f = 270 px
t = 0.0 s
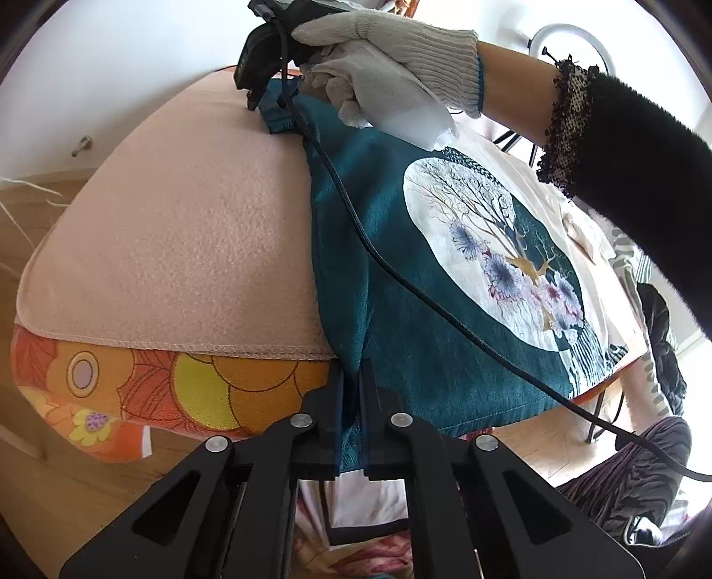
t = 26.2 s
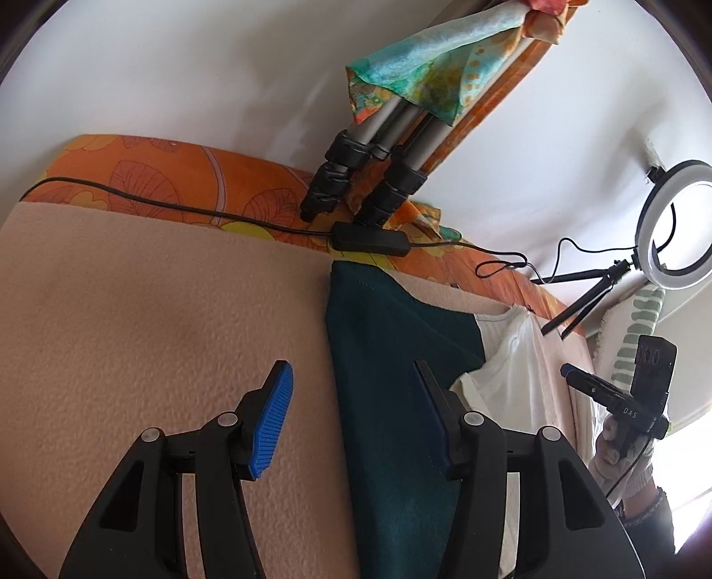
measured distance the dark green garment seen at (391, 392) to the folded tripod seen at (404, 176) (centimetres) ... 15
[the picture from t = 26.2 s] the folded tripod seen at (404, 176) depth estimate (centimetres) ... 18
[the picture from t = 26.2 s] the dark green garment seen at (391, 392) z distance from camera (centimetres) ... 16
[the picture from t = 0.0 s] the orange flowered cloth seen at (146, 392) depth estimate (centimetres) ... 9
